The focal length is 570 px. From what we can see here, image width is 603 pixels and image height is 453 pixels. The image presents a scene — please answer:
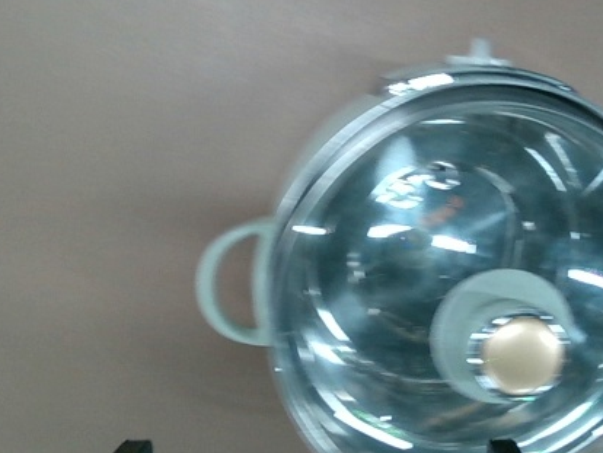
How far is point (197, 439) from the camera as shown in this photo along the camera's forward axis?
1.546ft

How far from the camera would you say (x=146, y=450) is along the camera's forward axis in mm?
150

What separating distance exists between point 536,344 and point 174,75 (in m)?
0.30

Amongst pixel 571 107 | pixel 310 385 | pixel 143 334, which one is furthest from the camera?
pixel 143 334

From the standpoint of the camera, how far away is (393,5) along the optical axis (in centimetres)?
40.1

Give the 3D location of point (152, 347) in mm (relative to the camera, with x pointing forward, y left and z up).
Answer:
(455, 116, -95)

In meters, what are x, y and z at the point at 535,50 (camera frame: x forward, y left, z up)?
(0.406, -0.174, 0.131)

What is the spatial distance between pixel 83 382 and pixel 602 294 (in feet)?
1.27

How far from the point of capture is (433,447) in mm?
323

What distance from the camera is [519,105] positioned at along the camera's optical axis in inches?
10.93

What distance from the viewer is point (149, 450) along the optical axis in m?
0.15

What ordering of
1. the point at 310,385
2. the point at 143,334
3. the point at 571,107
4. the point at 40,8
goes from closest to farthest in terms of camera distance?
the point at 571,107 → the point at 310,385 → the point at 40,8 → the point at 143,334

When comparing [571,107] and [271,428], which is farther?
[271,428]

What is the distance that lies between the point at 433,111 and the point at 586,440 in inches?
8.51

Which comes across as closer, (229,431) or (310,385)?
(310,385)

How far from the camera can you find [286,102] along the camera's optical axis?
416 millimetres

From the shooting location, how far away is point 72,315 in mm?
450

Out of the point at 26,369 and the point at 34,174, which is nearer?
the point at 34,174

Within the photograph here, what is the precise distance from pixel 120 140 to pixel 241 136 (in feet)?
0.28

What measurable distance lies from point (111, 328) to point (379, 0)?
0.32 m

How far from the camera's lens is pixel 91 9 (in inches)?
15.93

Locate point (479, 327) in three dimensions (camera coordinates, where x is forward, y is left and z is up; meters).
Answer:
(0.249, -0.081, -0.046)

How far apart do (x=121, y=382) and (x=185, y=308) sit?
0.08 m
